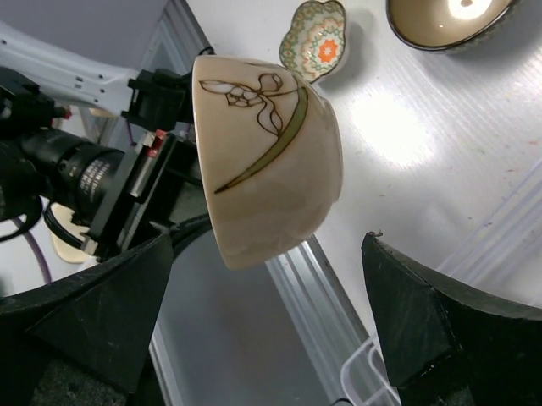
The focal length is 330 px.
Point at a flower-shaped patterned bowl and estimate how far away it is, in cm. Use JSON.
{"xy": [313, 46], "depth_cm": 42.8}
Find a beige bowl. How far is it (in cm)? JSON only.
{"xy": [268, 131], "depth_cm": 14.1}
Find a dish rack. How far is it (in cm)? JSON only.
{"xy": [505, 244], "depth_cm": 29.6}
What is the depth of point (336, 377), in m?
0.426
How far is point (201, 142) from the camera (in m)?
0.132
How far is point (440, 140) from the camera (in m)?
0.332
